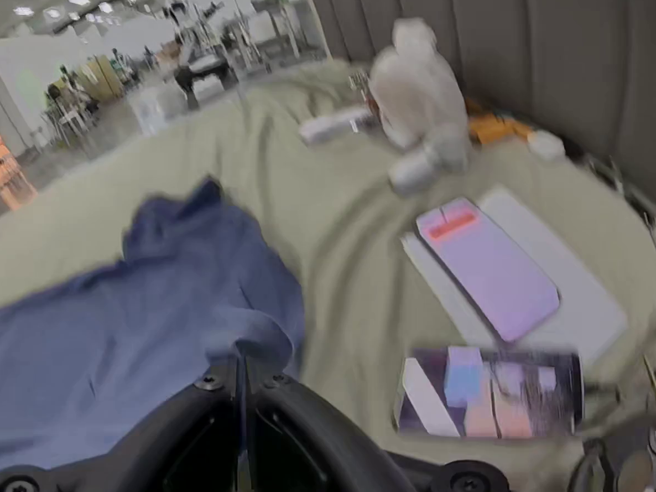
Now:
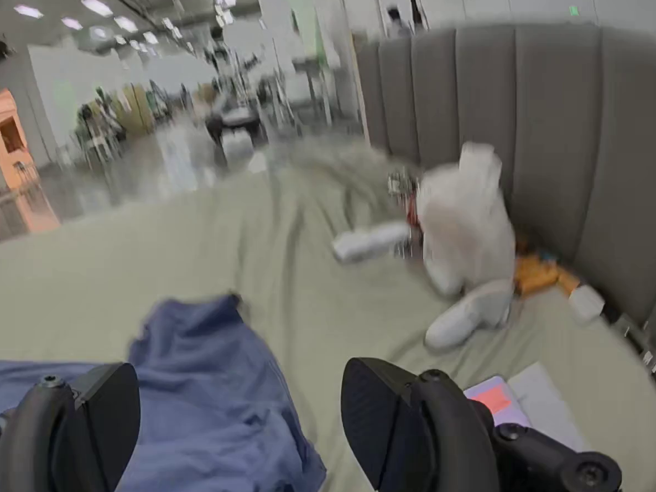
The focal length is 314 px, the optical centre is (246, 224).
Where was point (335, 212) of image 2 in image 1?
[300, 109]
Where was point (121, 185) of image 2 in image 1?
[100, 150]
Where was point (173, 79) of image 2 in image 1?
[135, 44]
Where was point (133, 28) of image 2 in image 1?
[86, 2]
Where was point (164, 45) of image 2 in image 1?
[120, 12]
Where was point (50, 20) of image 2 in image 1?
[1, 13]
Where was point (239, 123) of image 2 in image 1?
[207, 69]
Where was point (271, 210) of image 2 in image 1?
[242, 122]
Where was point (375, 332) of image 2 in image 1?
[345, 187]
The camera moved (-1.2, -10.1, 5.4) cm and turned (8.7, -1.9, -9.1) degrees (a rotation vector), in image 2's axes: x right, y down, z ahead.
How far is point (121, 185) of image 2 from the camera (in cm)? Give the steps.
Match in image 1: (100, 150)
Lens distortion: too large to triangulate
Estimated depth ≈ 357.8 cm
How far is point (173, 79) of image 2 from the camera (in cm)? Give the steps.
Match in image 1: (135, 44)
Lens distortion: too large to triangulate
Estimated depth ≈ 638.4 cm
